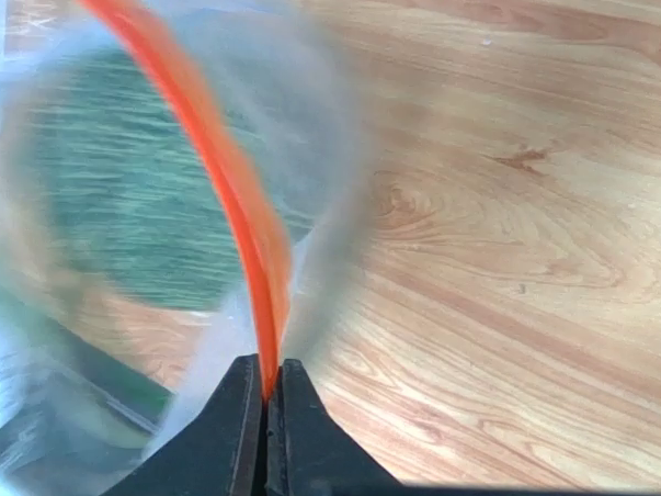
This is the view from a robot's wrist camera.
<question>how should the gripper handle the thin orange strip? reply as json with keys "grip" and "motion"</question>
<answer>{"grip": "pinch it gently but firmly between the fingertips", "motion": "move slowly so it doesn't swing or snag"}</answer>
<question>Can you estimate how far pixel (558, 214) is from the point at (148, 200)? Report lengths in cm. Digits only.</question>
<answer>24.2</answer>
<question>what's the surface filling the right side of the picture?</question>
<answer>a light wood-grain surface</answer>
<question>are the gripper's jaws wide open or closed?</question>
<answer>they're closed, with the tips pinched together.</answer>
